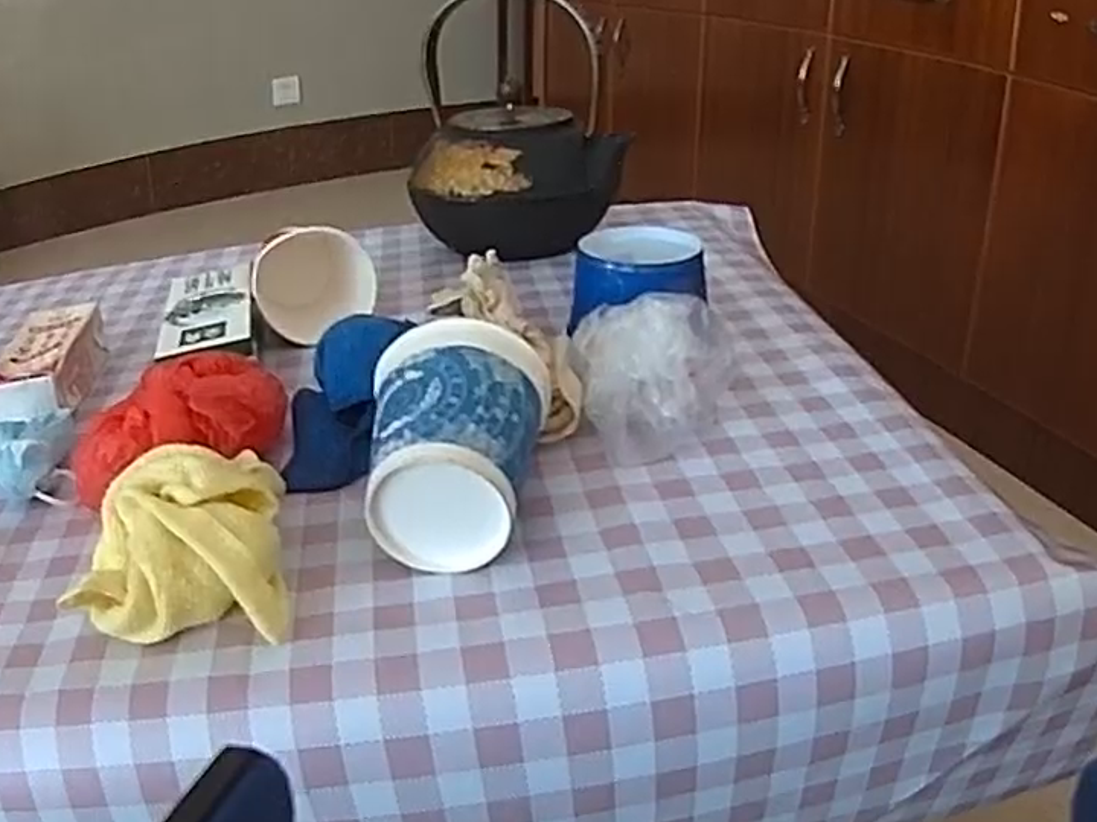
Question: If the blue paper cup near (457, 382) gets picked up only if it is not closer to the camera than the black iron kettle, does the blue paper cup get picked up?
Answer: no

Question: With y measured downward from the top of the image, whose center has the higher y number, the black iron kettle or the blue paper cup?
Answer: the blue paper cup

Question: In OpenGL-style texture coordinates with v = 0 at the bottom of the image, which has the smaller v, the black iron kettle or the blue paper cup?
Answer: the blue paper cup

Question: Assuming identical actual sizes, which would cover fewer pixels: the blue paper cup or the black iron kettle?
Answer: the black iron kettle

